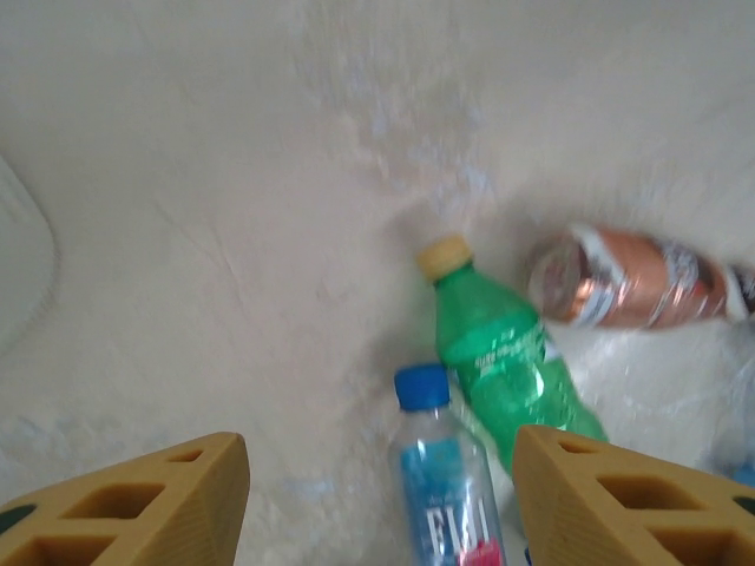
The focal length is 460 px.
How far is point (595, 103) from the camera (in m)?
0.307
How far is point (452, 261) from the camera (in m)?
0.254
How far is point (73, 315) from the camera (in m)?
0.280
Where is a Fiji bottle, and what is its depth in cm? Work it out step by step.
Location: (454, 501)
Edges: (399, 479), (486, 459)
Size in pixels = sqrt((486 - 399)**2 + (479 - 459)**2) = 89 px
True size ~ 5.0 cm
Distance from the camera = focal length * true size / size in pixels = 460 * 5.0 / 89 = 25.8 cm
